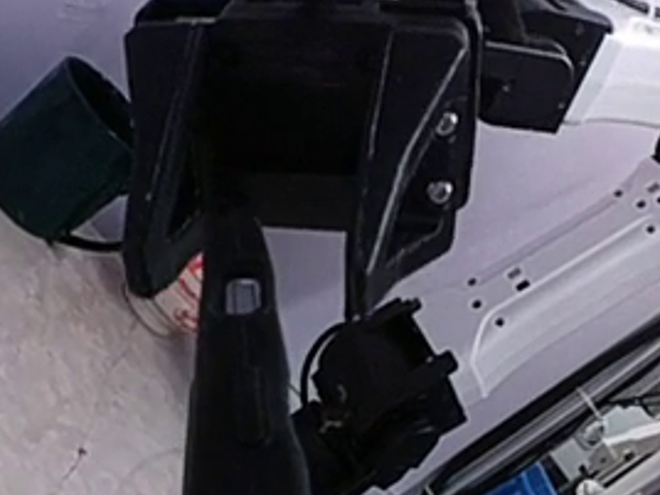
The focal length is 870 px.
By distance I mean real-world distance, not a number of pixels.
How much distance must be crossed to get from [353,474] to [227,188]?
334 millimetres

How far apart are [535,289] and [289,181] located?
0.339m

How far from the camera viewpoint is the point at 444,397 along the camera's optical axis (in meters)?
0.522

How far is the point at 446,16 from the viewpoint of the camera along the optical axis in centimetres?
23.9

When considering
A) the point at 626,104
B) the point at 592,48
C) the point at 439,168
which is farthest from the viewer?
the point at 626,104

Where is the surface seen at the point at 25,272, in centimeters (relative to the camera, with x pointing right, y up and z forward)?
(-17.5, -1.4, 48.1)

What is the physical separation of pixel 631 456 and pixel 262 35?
127.9 centimetres

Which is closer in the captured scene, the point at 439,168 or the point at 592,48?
the point at 439,168

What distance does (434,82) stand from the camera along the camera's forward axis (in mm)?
217

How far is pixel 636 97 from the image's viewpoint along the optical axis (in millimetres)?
405

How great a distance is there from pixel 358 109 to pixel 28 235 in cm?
34.2

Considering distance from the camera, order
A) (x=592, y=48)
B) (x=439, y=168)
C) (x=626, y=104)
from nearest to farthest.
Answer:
(x=439, y=168) < (x=592, y=48) < (x=626, y=104)

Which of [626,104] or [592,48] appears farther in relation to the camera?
[626,104]

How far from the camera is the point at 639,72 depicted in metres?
0.395

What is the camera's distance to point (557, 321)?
55.5 centimetres

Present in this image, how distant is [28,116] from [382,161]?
35.4 cm

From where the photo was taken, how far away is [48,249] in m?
0.526

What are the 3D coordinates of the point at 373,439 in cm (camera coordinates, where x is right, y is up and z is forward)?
(2.7, -11.7, 52.6)

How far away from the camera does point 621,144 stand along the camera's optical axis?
734mm

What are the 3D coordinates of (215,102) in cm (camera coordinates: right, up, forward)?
(-3.1, 3.9, 23.2)

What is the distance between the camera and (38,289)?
47.9 centimetres
